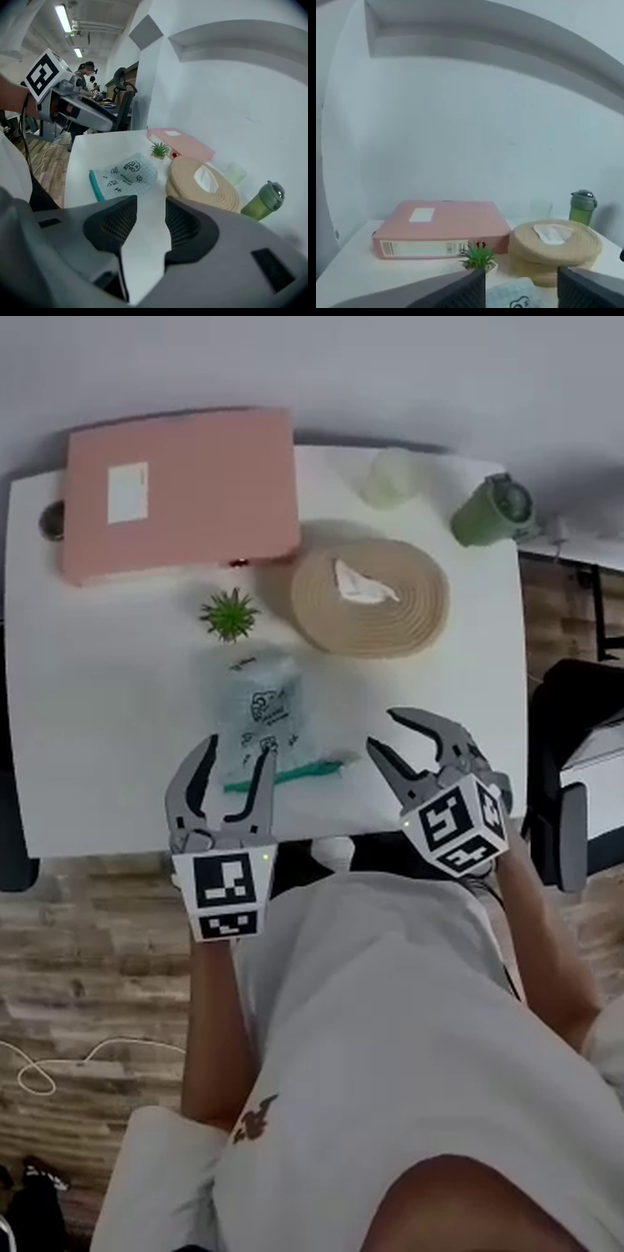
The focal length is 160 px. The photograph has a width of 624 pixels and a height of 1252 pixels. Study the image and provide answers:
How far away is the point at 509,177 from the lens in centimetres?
62.3

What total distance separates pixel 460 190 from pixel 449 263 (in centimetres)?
32.7

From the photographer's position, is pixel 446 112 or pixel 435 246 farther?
pixel 446 112

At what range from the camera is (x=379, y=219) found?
0.61m

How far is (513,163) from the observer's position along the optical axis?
62.3 centimetres

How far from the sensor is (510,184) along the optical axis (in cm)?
62.5

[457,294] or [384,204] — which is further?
[384,204]

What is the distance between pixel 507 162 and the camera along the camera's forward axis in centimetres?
62.2

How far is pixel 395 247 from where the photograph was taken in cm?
31.1

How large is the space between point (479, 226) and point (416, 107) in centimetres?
47.6

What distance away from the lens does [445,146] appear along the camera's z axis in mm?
611

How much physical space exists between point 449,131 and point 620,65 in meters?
0.80

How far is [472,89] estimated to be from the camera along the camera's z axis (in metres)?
0.61

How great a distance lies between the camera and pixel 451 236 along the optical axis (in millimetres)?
324

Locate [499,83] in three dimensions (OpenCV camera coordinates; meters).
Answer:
(0.102, -0.281, 0.609)

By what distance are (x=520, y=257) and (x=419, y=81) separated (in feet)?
2.13

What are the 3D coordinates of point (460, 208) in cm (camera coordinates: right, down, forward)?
(-3.7, 17.3, 49.8)

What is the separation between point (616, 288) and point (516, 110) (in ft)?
2.10

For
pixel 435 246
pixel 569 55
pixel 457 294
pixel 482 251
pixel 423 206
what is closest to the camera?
pixel 457 294

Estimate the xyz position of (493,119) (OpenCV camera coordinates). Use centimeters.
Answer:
(8.5, -13.5, 61.5)

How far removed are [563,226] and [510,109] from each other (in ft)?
1.58

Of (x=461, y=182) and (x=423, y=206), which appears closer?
(x=423, y=206)

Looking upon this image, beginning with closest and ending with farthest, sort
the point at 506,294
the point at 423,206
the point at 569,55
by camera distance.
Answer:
the point at 506,294 < the point at 423,206 < the point at 569,55
